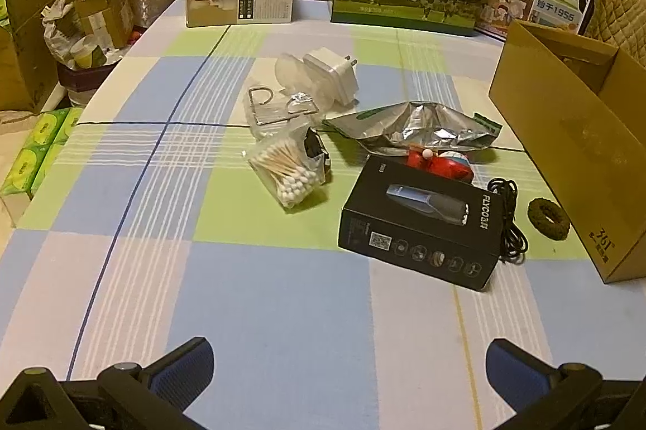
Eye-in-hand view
The black product box near (409,217) is how far from the small red toy near (452,164)?
Estimated: 3.7 inches.
What's the physical length of the black product box?
I'd guess 4.9 inches.
The small red toy or the black product box: which one is farther away from the camera?
I'd go with the small red toy.
